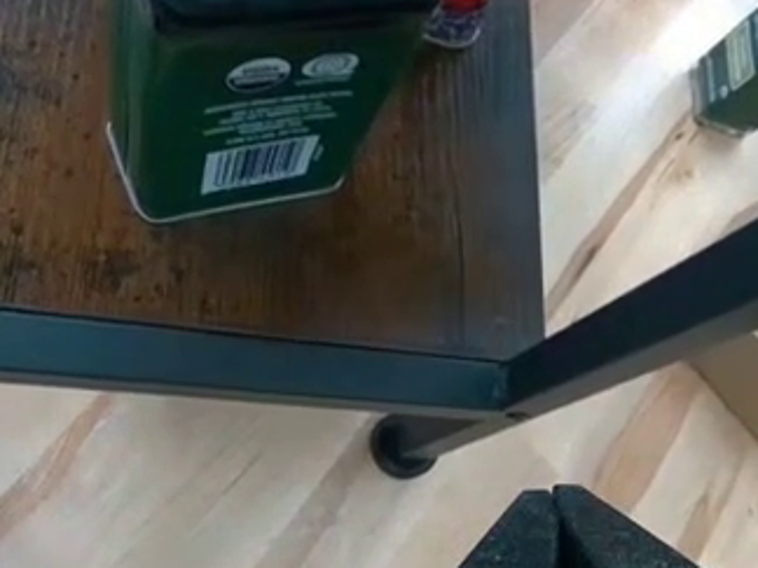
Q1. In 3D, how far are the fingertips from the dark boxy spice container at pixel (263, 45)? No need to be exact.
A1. ~11 cm

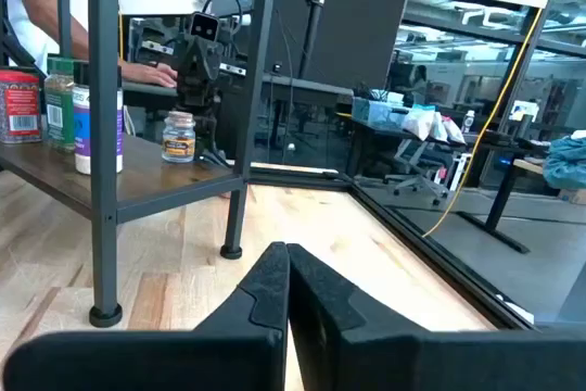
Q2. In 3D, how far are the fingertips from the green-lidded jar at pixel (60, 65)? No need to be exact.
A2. ~44 cm

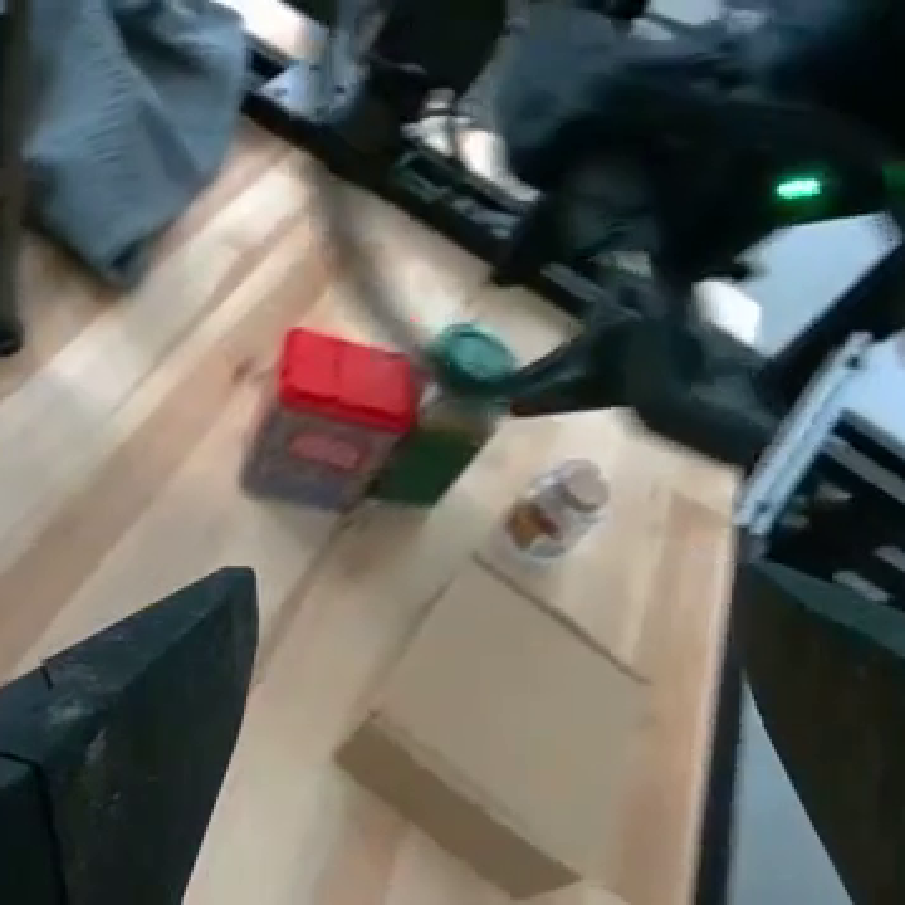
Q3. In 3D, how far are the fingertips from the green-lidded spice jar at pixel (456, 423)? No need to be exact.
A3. ~28 cm

